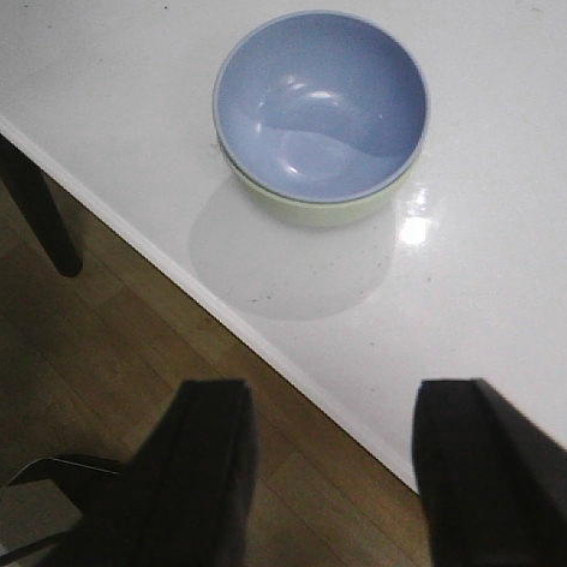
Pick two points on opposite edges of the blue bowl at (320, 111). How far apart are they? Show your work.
Physical span: about 13.3 cm
Edge pixels: (214, 107), (425, 107)
Span in pixels = 425 - 214 = 211 px
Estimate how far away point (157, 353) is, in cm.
114.6
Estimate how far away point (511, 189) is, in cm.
43.2
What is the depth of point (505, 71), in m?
0.492
